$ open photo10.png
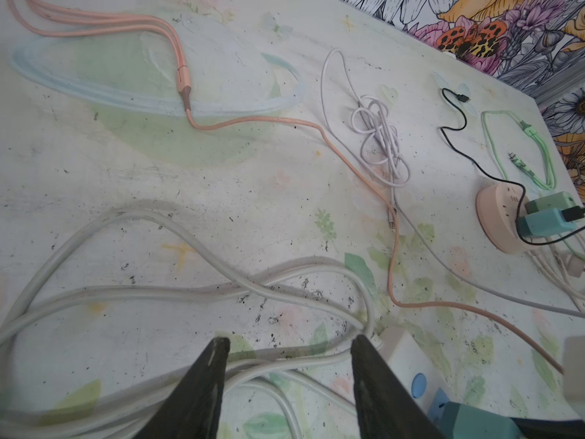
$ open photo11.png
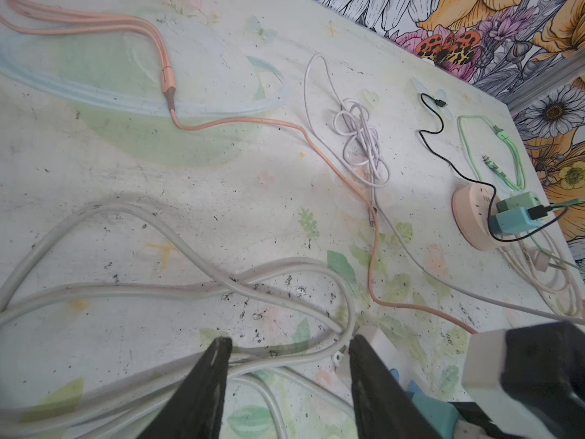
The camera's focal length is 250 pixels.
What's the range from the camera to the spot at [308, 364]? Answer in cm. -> Somewhere near 22.6 centimetres.
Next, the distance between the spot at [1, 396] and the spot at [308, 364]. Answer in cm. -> Just about 20.1 centimetres.
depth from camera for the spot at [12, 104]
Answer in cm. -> 18.8 centimetres or so.
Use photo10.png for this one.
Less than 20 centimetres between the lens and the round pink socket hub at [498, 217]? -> No.
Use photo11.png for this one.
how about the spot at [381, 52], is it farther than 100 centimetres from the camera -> No.
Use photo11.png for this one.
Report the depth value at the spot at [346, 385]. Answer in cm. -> It's roughly 23.5 centimetres from the lens.
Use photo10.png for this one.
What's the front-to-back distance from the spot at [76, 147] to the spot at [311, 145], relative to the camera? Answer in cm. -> 9.7 centimetres behind.
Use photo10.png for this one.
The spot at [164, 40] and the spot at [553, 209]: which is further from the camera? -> The spot at [553, 209] is deeper.
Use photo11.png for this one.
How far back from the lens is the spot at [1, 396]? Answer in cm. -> 14.4 centimetres, roughly.
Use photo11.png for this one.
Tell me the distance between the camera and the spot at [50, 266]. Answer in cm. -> The depth is 17.0 centimetres.
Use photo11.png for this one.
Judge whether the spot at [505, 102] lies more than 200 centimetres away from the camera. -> No.
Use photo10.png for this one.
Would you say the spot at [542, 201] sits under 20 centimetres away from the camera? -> No.
